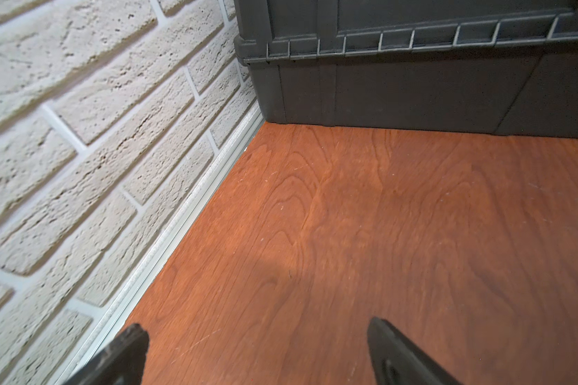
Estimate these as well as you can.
Right or left: which way to slide the gripper toward the black toolbox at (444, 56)?
Answer:
right
I want to point straight at the black toolbox. In my camera view, up or down?
Answer:
up
